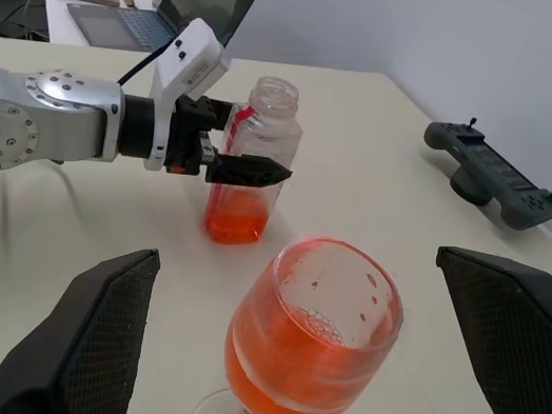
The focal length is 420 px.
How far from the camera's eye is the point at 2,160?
0.282 metres

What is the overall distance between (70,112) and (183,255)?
0.155 metres

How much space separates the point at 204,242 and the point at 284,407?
0.236m

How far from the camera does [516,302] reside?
0.075 metres

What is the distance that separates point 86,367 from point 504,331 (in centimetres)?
7.3

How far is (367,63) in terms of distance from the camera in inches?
37.11

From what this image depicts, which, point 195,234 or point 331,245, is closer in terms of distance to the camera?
point 331,245

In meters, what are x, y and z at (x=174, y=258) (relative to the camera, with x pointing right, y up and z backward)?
(-0.092, -0.047, -0.370)

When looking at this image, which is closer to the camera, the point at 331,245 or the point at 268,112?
the point at 331,245

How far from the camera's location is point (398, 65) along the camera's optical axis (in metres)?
0.872

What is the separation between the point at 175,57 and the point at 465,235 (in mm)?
436

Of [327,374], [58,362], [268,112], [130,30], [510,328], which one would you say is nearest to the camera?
[58,362]

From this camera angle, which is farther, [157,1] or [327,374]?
[157,1]

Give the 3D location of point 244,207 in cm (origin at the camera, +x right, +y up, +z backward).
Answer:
(-2.9, 0.0, -37.9)

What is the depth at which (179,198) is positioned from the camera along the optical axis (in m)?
0.432

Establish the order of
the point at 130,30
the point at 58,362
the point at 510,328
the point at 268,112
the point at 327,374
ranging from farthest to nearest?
the point at 130,30 → the point at 268,112 → the point at 327,374 → the point at 510,328 → the point at 58,362

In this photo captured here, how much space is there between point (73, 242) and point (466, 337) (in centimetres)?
33.4

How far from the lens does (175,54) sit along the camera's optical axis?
0.310 m

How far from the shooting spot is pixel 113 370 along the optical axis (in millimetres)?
70

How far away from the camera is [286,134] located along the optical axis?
1.115 feet

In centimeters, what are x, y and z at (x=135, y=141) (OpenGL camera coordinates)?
(-11.3, 5.3, -32.9)

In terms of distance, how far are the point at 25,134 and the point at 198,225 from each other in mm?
178

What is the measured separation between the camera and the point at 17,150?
0.283m
